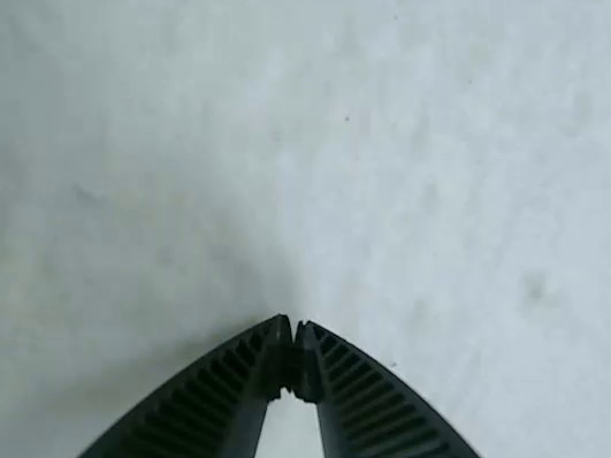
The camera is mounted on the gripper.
Question: Along the viewing direction, how far away is the point at x=354, y=425? Answer in a sentence.
Answer: The depth is 3.5 inches.

Question: For this image, determine the depth of the point at x=79, y=46. Tell me briefly.
Answer: About 4.7 inches.

Question: Calculate the distance from the point at x=354, y=425 to the point at x=594, y=266. Answer in a sentence.
Answer: My estimate is 3.8 inches.

